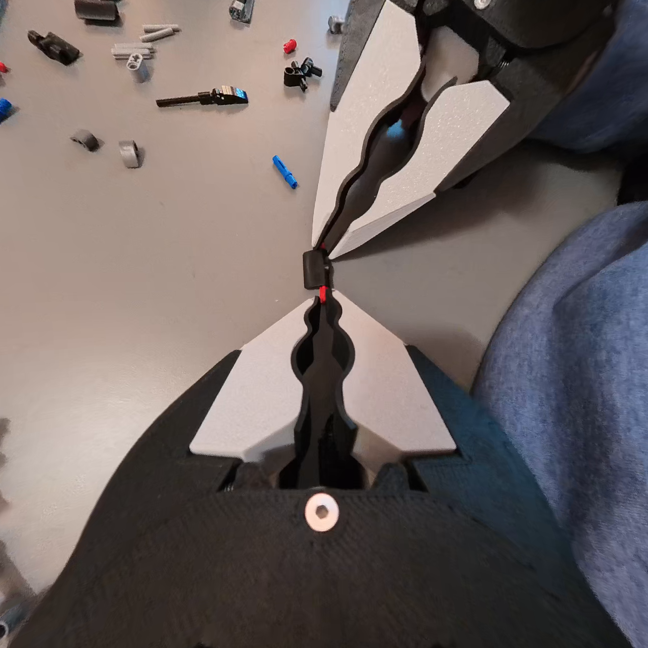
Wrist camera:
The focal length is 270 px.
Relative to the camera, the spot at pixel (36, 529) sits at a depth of twelve centimetres.
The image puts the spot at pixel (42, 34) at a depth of eighteen centimetres.
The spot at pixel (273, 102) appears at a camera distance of nineteen centimetres.
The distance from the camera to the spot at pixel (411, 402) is seven centimetres.
